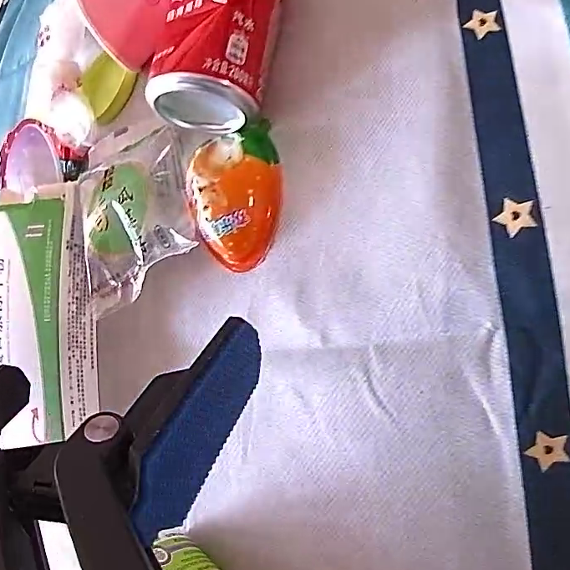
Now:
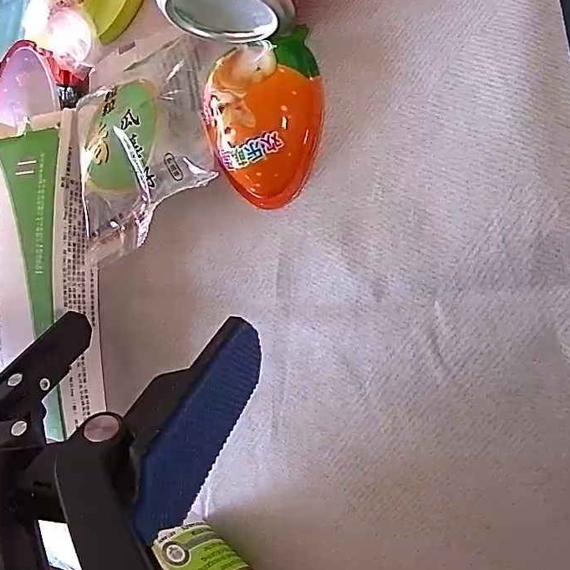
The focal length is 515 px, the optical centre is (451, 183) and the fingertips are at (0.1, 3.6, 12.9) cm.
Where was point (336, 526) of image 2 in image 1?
[294, 535]
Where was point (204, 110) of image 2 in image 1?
[186, 190]
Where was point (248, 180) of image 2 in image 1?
[223, 248]
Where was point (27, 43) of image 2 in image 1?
[33, 120]
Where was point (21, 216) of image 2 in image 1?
[30, 272]
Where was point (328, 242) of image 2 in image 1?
[285, 299]
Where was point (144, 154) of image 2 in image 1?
[137, 225]
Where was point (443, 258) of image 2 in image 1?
[374, 311]
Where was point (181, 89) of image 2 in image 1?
[167, 170]
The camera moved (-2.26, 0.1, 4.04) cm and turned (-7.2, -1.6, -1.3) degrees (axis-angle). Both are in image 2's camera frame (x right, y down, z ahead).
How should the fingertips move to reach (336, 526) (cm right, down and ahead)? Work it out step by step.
In image 1: (294, 535)
Lens distortion: too large to triangulate
Depth by eye ≈ 15.2 cm
Right of the camera ≈ -4.1 cm
Down from the camera ≈ 12.3 cm
From the fingertips = (right, down, depth) - fingertips = (-4.1, 12.3, 15.2) - (0.1, 3.6, 12.9) = (-4.2, 8.7, 2.3) cm
If I closed now, would that point be between the fingertips? no
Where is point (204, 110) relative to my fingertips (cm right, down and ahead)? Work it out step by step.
In image 1: (186, 190)
Lens distortion: too large to triangulate
Depth by eye ≈ 18.0 cm
Right of the camera ≈ -9.5 cm
Down from the camera ≈ -2.8 cm
From the fingertips = (right, down, depth) - fingertips = (-9.5, -2.8, 18.0) - (0.1, 3.6, 12.9) = (-9.6, -6.4, 5.1) cm
If I closed now, would that point be between the fingertips? no
